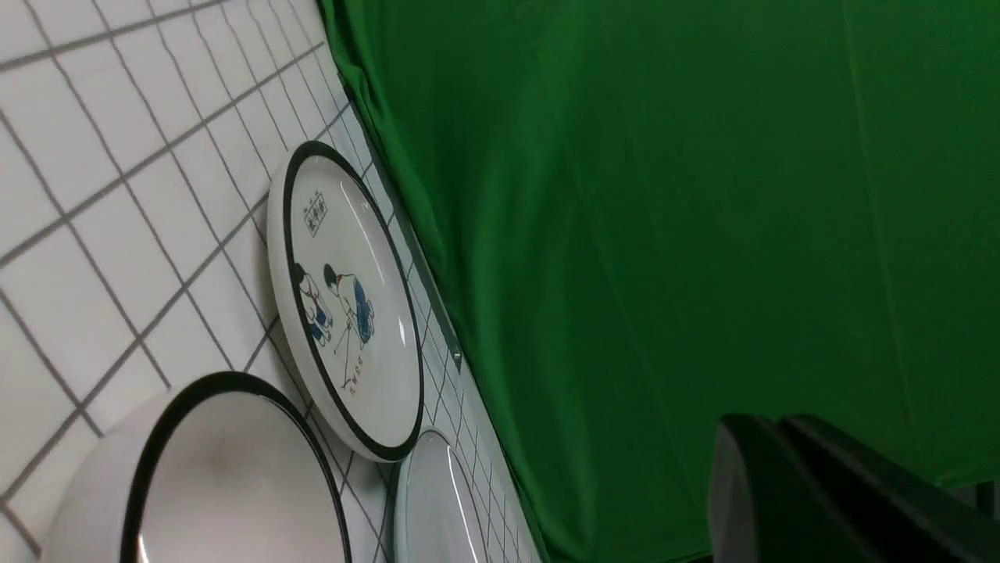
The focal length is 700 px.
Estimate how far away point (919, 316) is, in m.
0.726
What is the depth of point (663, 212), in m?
0.677
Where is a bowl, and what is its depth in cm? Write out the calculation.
Pixel: (203, 483)
Opposite edges: (80, 467), (330, 467)
Span in pixels = 330 - 80 = 250 px
Actual span ≈ 7.6 cm
Depth = focal length × actual span / span in pixels = 700 × 7.6 / 250 = 21.3 cm
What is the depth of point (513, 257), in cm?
69.4
